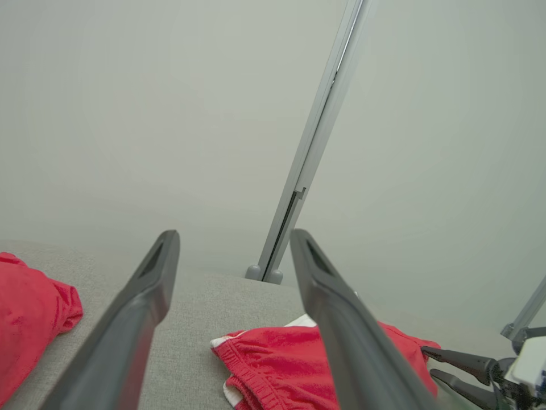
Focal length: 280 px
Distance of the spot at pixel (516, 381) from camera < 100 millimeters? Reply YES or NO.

NO.

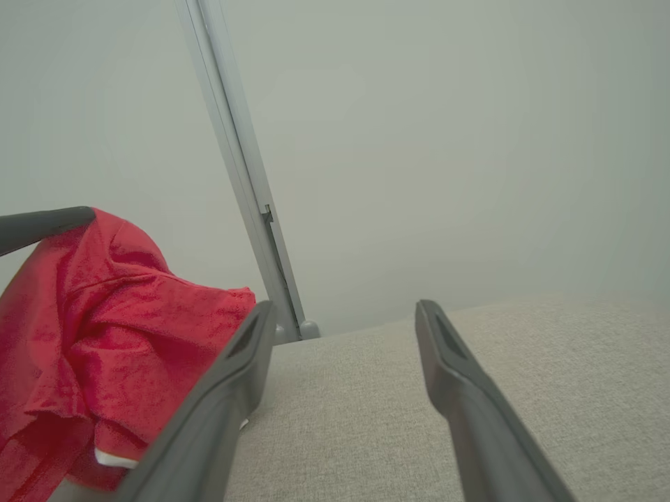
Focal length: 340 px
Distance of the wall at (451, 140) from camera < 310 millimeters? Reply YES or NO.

NO.

